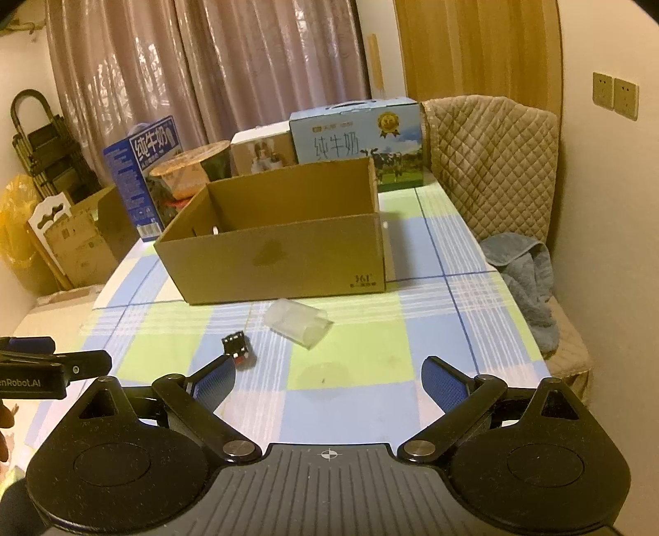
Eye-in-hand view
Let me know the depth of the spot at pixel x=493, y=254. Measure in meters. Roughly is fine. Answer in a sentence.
The depth of the spot at pixel x=493, y=254 is 0.76 meters.

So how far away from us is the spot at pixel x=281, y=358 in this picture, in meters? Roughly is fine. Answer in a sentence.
The spot at pixel x=281, y=358 sits 0.38 meters from the camera.

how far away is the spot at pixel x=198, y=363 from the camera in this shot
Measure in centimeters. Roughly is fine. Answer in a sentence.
The distance between the lens and the spot at pixel x=198, y=363 is 39 centimeters.

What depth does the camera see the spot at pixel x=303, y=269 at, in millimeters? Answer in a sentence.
Looking through the camera, the spot at pixel x=303, y=269 is about 416 millimeters away.

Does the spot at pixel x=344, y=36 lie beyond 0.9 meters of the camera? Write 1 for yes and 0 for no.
1

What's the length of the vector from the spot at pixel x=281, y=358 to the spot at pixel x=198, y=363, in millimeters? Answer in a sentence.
Between the spot at pixel x=281, y=358 and the spot at pixel x=198, y=363, the distance is 123 millimeters.

